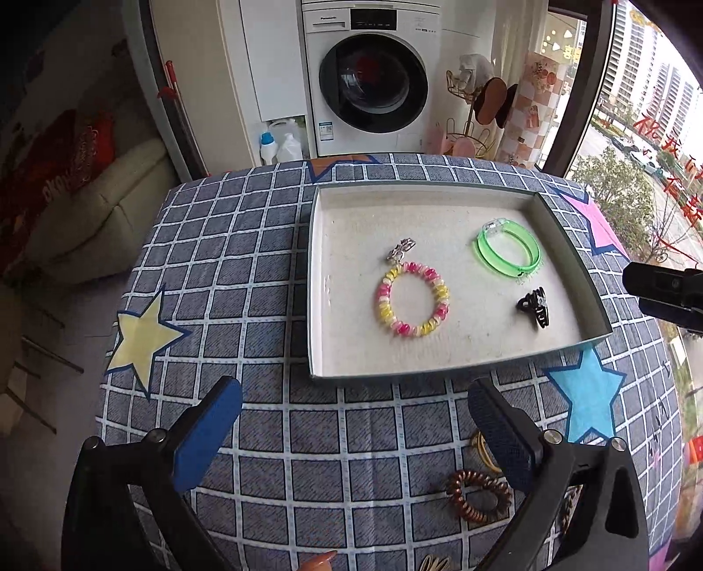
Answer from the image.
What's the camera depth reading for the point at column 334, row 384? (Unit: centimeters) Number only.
18.3
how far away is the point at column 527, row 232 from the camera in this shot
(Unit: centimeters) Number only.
26.1
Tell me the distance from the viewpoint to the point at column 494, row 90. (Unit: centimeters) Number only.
73.5
